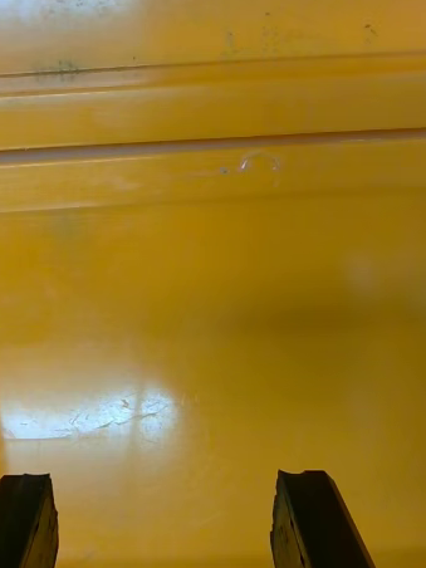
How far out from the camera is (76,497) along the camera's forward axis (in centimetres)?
27.0

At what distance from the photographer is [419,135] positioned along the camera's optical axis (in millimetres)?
140

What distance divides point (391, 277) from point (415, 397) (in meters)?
0.068

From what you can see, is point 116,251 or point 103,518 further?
point 103,518

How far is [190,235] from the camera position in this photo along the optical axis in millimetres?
213

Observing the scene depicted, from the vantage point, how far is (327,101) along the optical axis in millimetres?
133

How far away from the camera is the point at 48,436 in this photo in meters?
0.252

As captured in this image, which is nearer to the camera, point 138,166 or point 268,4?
point 138,166

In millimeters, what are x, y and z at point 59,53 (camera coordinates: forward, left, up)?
(179, 59, 88)

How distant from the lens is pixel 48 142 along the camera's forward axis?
0.433 ft

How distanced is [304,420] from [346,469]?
41 mm

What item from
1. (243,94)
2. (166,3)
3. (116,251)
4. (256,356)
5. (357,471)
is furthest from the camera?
(357,471)

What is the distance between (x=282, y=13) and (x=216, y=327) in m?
0.134

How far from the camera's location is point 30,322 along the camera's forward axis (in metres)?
0.225

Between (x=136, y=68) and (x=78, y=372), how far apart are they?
5.57 inches

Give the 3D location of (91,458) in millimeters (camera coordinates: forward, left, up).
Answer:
(259, 64, -91)

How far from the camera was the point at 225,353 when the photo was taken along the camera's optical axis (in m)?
0.238

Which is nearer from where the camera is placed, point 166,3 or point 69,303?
point 166,3

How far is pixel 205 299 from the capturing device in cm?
22.6

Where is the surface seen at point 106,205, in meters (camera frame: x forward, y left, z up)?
(0.141, 0.031, 0.023)

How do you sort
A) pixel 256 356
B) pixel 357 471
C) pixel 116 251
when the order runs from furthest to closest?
pixel 357 471 > pixel 256 356 > pixel 116 251

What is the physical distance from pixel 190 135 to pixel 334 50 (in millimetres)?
88

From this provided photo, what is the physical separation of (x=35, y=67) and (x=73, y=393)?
0.151 m
